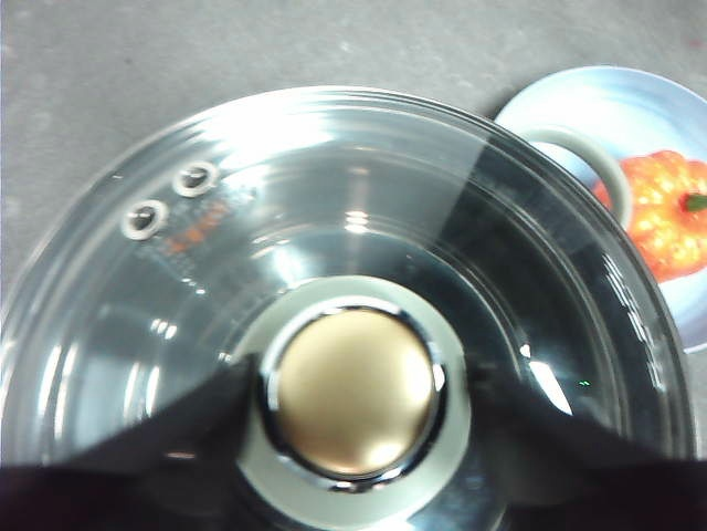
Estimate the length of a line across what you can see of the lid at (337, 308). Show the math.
True size ≈ 23.7 cm
Edge pixels: (8, 308), (663, 308)
Size in the image = 663 - 8 = 655 px
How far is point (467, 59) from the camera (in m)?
0.38
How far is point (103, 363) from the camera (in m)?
0.20
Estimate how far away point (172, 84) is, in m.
0.36
